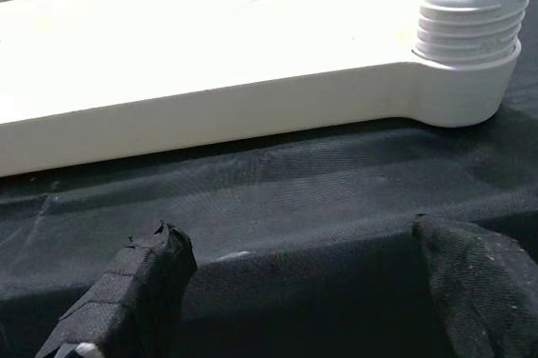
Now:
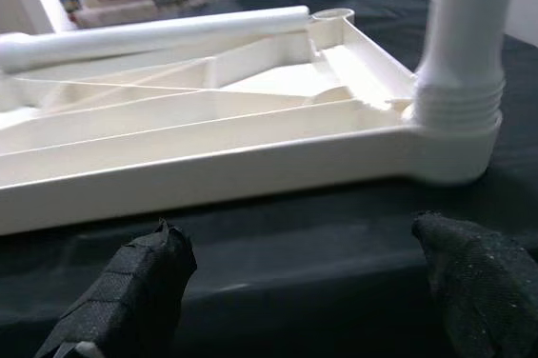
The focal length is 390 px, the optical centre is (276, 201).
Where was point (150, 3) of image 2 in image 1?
out of view
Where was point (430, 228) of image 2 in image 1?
on the gripper
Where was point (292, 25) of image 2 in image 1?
out of view
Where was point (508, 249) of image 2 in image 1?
on the gripper
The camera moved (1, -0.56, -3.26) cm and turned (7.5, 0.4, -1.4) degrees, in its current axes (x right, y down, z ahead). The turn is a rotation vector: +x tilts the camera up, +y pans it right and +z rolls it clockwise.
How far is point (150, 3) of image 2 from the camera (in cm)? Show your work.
Same point in image 1: out of view, so can't triangulate
Estimated depth: about 105.1 cm
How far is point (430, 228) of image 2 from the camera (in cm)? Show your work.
Same point in image 1: it moves with the camera, so can't triangulate
Estimated depth: about 9.7 cm
